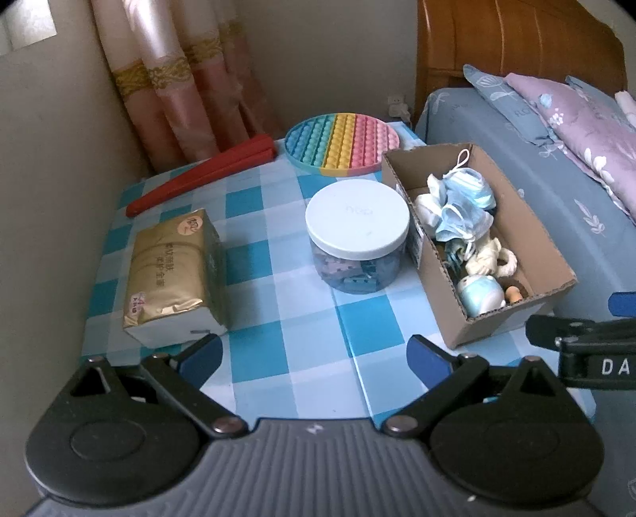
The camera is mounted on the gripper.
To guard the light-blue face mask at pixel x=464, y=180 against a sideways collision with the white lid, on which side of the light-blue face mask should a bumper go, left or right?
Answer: left
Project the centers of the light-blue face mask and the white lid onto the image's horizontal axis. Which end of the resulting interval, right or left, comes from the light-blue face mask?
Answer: right
